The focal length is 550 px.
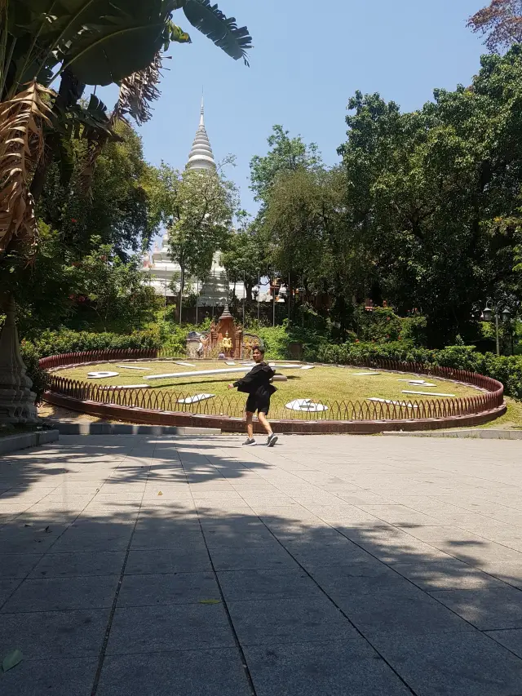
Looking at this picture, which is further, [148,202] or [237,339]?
[148,202]

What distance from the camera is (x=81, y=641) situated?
212cm

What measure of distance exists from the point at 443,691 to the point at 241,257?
40.4 metres

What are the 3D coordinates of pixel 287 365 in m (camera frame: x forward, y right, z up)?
(25.22, 1.23, -0.83)

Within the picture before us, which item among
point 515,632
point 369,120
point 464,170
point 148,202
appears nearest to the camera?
point 515,632

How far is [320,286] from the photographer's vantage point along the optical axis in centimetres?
3766

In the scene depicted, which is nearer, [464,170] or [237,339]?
[464,170]

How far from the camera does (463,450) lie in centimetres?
1009

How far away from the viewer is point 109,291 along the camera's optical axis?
32531 mm

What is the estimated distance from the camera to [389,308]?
29.9m

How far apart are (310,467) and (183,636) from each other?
4.86m

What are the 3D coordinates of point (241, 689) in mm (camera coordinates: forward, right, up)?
(1821, -64, -1138)

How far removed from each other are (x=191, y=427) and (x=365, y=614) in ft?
35.0

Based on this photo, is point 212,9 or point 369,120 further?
point 369,120

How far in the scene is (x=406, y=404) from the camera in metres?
15.3

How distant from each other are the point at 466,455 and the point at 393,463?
213cm

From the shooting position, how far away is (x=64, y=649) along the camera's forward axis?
81.2 inches

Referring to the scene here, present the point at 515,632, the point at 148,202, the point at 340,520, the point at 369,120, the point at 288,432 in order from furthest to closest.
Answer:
the point at 148,202 > the point at 369,120 > the point at 288,432 > the point at 340,520 > the point at 515,632

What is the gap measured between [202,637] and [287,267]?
103 feet

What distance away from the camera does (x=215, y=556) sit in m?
3.21

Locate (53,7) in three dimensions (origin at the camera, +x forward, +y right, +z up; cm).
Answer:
(683, -260, 426)

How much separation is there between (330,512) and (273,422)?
841cm

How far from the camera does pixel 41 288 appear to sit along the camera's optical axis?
9719 millimetres
